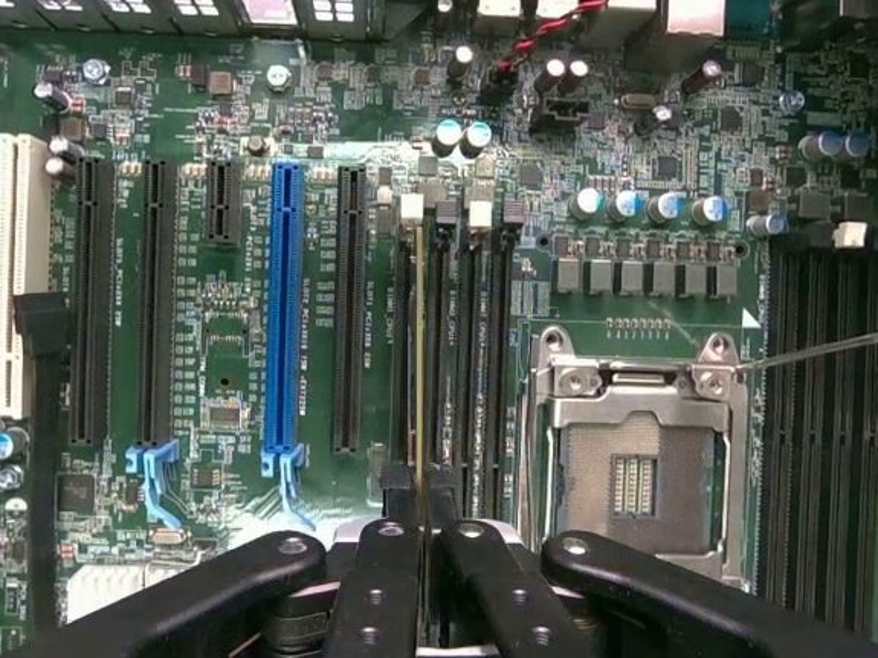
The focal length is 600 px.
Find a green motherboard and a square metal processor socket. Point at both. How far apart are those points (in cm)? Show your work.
Green motherboard: at (222, 385), depth: about 19.6 cm
Square metal processor socket: at (642, 461), depth: about 19.8 cm
Offset in the image plane: about 14.1 cm
Depth offset = 19.8 - 19.6 = 0.2 cm
Straight-line distance = sqrt(offset in the image plane^2 + depth offset^2) = sqrt(14.1^2 + 0.2^2) = 14.1 cm
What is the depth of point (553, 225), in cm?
19.9
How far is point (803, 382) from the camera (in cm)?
20.1
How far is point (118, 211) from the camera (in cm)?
19.5
